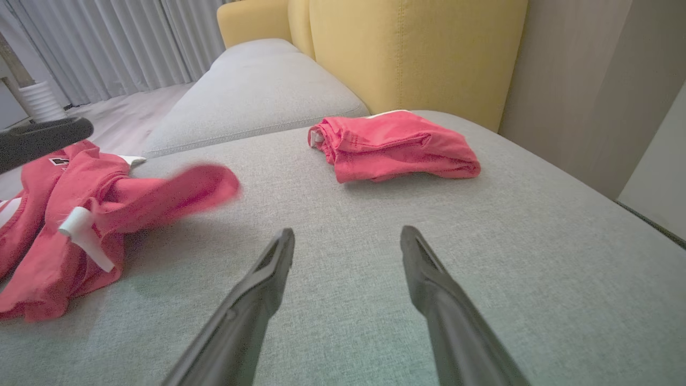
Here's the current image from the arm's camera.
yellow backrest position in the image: (417, 54)
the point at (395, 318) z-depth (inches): 6.7
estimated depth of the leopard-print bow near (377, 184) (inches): not in the image
